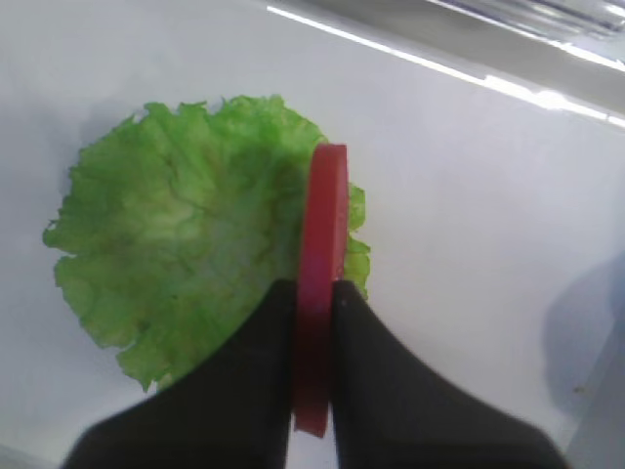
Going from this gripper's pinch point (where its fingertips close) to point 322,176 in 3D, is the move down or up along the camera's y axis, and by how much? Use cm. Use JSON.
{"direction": "up", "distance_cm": 4.3}

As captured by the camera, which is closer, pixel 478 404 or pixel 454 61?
pixel 478 404

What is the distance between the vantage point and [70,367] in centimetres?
21.2

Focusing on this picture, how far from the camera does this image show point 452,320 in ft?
0.673

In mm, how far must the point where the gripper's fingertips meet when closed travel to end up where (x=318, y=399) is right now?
13

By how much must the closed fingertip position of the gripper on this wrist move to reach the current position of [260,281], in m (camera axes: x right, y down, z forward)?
(-0.021, -0.009, 0.069)

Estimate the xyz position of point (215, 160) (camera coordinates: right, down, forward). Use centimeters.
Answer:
(-3.9, -2.3, 18.4)

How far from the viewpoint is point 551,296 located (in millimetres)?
202

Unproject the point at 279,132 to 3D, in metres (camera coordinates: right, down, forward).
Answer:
(-0.013, -0.033, 0.182)

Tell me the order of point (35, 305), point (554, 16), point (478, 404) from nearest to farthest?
1. point (478, 404)
2. point (554, 16)
3. point (35, 305)

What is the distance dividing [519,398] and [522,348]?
0.023m

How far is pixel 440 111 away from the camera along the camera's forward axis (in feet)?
0.625

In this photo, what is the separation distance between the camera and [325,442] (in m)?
0.215

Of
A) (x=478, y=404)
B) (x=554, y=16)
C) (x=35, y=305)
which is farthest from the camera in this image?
(x=35, y=305)

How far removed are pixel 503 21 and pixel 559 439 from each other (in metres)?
0.179

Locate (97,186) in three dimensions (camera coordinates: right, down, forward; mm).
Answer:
(-86, -13, 188)

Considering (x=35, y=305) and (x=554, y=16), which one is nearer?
(x=554, y=16)

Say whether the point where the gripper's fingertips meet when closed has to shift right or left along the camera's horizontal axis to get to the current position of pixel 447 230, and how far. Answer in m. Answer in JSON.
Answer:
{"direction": "right", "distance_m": 0.055}

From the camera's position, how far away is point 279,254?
186 mm

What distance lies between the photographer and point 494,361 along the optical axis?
0.681ft

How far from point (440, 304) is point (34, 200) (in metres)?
0.176

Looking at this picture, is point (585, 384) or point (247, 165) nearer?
point (247, 165)

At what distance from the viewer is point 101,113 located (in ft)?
0.633

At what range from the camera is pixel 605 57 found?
18.2cm

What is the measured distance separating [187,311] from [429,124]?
12.3cm

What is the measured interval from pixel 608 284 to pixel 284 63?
16.2 centimetres

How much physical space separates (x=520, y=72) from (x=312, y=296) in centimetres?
13.7
